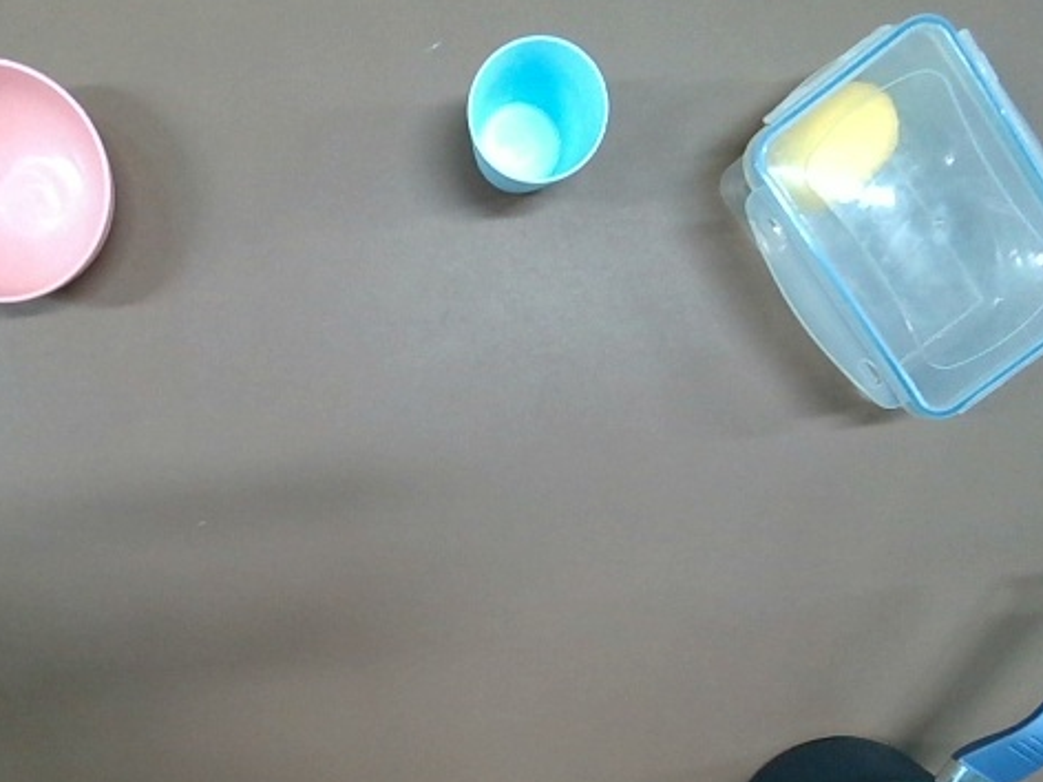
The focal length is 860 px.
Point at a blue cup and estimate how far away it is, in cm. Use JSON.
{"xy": [535, 109], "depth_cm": 52.4}
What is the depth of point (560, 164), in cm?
51.6
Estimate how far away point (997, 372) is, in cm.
49.7
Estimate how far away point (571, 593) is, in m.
0.584
